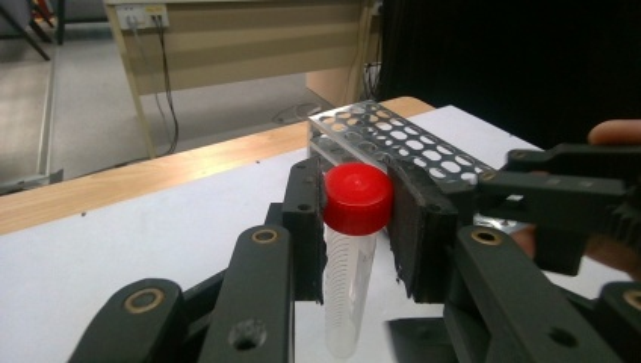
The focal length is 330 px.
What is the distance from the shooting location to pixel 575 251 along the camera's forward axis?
14.3 cm

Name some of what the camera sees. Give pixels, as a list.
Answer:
- clear tube [346,291]

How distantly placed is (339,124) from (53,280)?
1.007 feet

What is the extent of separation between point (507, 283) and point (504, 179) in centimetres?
9.5

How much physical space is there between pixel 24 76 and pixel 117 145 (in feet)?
4.599

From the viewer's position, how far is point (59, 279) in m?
0.278

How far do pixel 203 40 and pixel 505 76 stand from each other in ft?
3.897

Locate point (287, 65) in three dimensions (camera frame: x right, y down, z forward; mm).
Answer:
(-162, -580, 1643)

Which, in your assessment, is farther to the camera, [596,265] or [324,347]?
[596,265]

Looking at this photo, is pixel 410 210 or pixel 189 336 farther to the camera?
pixel 410 210

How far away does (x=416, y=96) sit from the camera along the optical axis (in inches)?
60.87

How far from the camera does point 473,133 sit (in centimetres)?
53.5

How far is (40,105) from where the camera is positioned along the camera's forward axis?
2.031 meters

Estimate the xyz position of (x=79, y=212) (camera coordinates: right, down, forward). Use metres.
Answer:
(-0.272, 0.035, 0.368)

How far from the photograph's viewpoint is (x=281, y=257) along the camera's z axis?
0.212 ft

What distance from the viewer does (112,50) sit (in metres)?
2.965

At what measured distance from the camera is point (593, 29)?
86.2 cm

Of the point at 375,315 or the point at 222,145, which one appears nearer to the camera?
the point at 375,315
